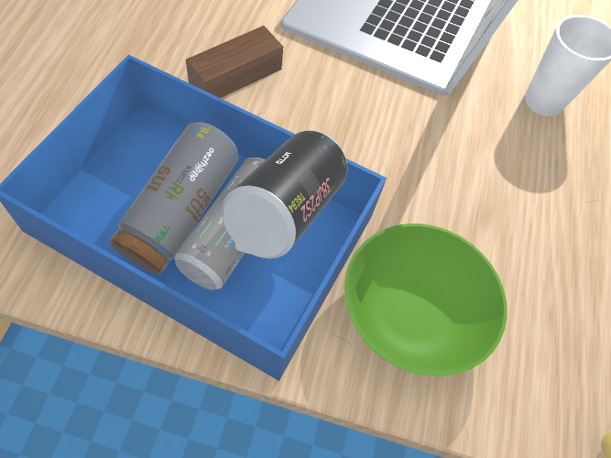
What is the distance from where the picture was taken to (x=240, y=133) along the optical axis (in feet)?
1.908

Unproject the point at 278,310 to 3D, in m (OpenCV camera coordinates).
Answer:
(-0.026, 0.079, 0.530)

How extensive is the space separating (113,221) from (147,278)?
0.432ft

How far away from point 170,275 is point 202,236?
0.210 ft

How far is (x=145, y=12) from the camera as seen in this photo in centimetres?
71.3

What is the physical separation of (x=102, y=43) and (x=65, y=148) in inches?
8.03

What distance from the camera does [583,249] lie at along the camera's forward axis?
59.9 centimetres

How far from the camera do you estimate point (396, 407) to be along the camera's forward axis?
0.501m

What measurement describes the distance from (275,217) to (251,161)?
0.147 metres

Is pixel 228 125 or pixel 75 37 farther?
pixel 75 37

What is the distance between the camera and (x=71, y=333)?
504 millimetres

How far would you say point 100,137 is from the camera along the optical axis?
591 mm

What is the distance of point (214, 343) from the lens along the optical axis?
1.673 ft

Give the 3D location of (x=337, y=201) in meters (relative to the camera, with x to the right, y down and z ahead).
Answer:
(0.034, -0.030, 0.593)

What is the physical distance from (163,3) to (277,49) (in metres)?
0.193

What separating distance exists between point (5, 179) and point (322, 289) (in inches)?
11.91

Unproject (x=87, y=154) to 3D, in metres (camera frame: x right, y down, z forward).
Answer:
(-0.234, -0.080, 0.583)

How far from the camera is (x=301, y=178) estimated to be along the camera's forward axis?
445 mm

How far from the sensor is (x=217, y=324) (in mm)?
456
